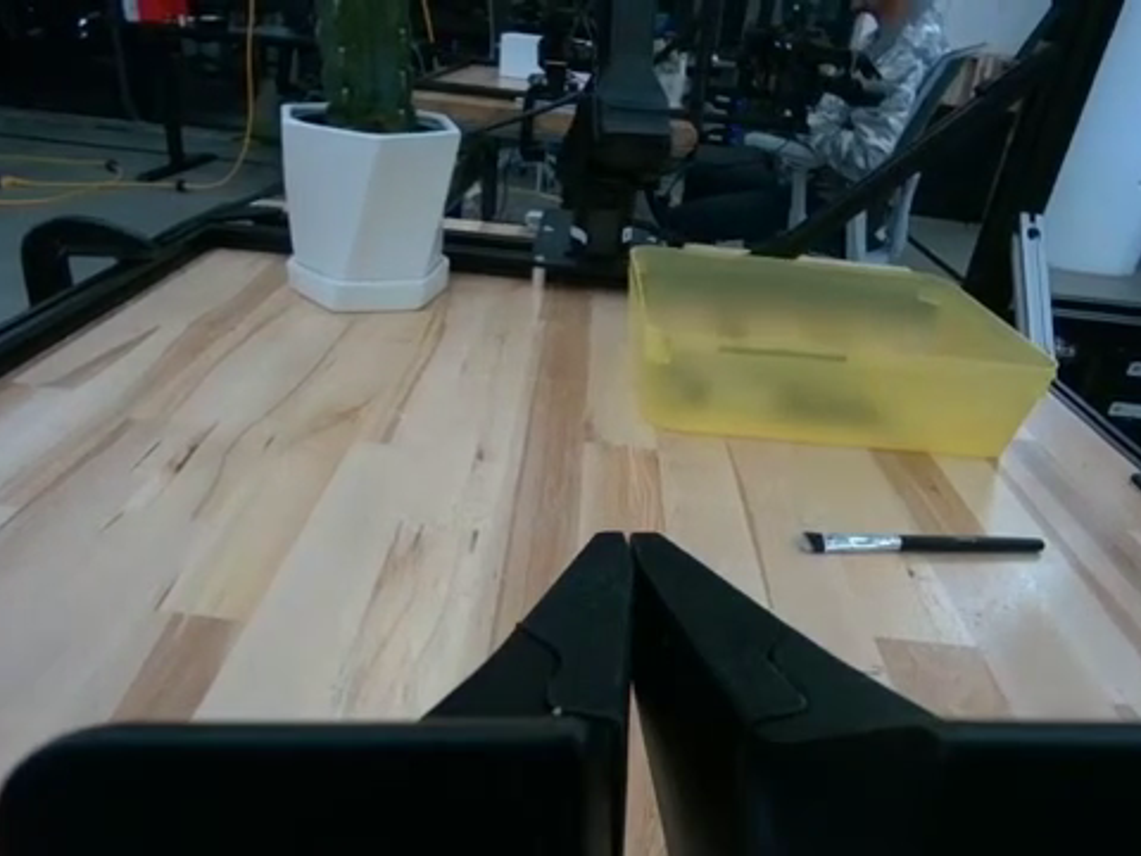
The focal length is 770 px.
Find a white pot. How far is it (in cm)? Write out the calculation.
Location: (367, 179)
Opposite edges: (372, 134), (372, 310)
Size in pixels = 310 − 134 = 176 px
Actual size ≈ 13.4 cm
Depth = focal length × actual size / size in pixels = 770 × 13.4 / 176 = 58.6 cm
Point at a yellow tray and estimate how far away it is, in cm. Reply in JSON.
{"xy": [864, 384], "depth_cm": 47.2}
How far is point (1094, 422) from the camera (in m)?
0.56
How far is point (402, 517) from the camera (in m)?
0.38
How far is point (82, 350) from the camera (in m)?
0.51
